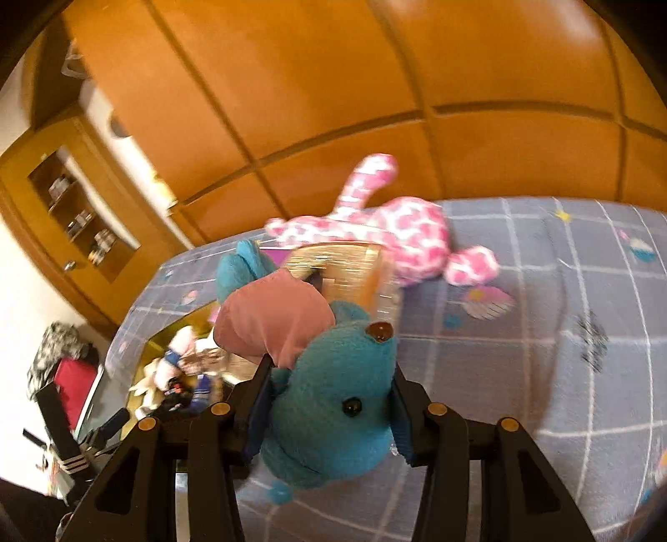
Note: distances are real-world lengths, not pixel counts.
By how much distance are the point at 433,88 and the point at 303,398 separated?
433 millimetres

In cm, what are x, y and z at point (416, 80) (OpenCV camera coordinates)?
(13.6, -32.3, 27.6)

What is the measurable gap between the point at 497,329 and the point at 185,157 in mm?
767

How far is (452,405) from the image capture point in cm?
20.7

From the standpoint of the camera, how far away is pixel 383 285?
0.728 feet

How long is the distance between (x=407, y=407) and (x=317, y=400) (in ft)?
0.110

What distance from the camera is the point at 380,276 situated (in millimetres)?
222

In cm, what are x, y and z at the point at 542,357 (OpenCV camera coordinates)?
(21.9, 6.8, 18.8)

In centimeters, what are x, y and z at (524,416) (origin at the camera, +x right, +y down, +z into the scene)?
(18.1, 11.6, 16.3)

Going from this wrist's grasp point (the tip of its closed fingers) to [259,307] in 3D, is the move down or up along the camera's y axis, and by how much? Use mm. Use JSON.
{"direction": "up", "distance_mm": 29}

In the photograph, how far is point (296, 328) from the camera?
0.114 m

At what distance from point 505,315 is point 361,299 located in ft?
0.581

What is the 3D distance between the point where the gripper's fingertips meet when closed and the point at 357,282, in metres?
0.100

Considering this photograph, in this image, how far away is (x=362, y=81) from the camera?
0.305 m

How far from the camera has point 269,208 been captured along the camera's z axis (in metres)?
0.617

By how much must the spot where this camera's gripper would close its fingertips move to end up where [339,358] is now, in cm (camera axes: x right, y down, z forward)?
(0.3, -1.1, -3.5)

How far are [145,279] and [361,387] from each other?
2168mm

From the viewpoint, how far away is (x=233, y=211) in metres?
0.668

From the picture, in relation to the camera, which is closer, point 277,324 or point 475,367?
point 277,324

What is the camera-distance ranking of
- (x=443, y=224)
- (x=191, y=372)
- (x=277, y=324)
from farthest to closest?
1. (x=191, y=372)
2. (x=443, y=224)
3. (x=277, y=324)

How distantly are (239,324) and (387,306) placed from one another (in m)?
0.151

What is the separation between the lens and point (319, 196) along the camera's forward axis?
535mm

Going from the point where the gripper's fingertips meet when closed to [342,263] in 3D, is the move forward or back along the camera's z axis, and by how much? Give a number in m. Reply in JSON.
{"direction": "forward", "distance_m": 0.108}

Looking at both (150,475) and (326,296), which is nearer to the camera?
(150,475)

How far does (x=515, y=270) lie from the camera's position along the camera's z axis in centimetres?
26.4

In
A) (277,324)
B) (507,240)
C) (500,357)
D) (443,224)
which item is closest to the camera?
(277,324)

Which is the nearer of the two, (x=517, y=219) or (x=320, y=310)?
(x=320, y=310)
